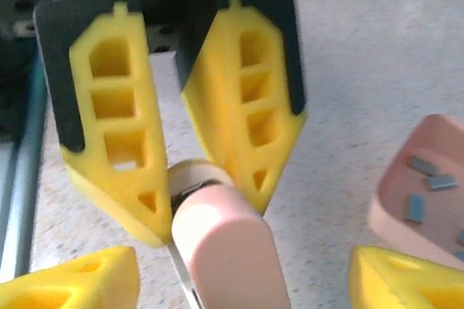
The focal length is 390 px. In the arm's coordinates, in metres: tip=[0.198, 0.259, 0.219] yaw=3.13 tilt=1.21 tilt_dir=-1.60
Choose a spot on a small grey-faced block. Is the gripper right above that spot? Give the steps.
Small grey-faced block: pixel (440, 181)
Spot straight below the gripper: (242, 265)
Offset right in the image ≈ 0.191 m
Offset up in the image ≈ 0.161 m
Image right, in the arm's axes = (cos(yaw), sin(yaw)) = (cos(3.13), sin(3.13)) = (-1.000, 0.012)
Image up, in the arm's axes = (-sin(yaw), cos(yaw)) = (-0.012, -1.000)
Move = offset right * image right + offset up * image up = 0.191 * (-1.000, 0.012) + 0.161 * (-0.012, -1.000) = (-0.193, -0.159) m
New position = tip + move = (0.198, 0.259) + (-0.193, -0.159) = (0.005, 0.100) m
Length of the move = sqrt((-0.193)^2 + (-0.159)^2) = 0.250 m
Lined up (within 0.02 m)? 0.250 >= 0.02, so no
